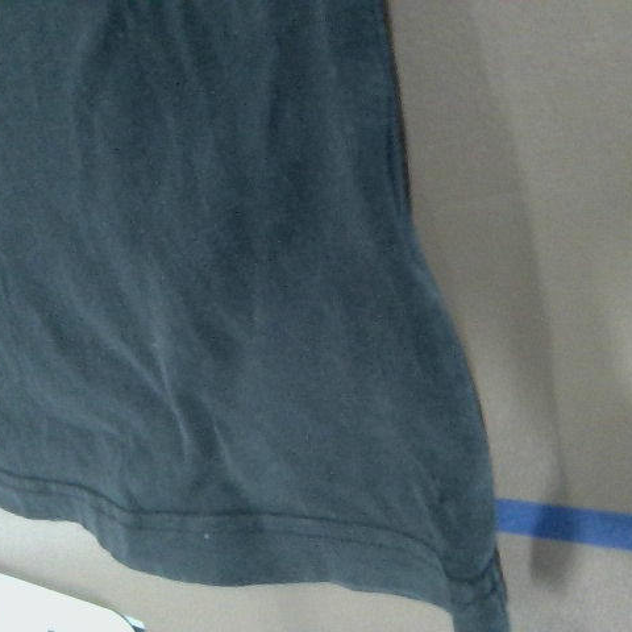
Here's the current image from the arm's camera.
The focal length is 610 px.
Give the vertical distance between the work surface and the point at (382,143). ~0.0 cm
